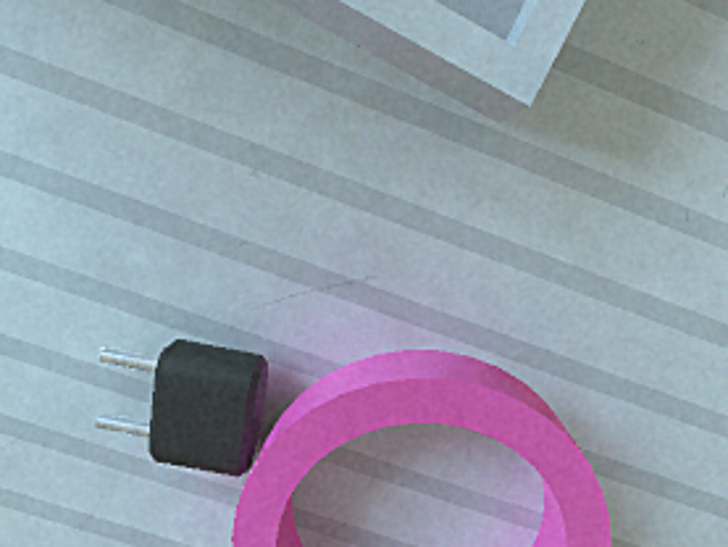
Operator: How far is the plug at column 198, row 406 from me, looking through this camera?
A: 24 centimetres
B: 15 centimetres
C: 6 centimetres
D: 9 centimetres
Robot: B
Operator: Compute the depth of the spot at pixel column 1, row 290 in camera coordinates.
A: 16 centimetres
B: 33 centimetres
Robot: A
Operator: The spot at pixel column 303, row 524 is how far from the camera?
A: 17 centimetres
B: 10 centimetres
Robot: A
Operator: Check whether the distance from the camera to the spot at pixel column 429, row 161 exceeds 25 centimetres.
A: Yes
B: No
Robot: B
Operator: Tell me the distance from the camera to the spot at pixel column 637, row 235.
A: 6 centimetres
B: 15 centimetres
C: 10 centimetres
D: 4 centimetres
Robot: B
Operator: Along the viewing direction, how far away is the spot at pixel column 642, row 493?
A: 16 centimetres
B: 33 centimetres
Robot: A
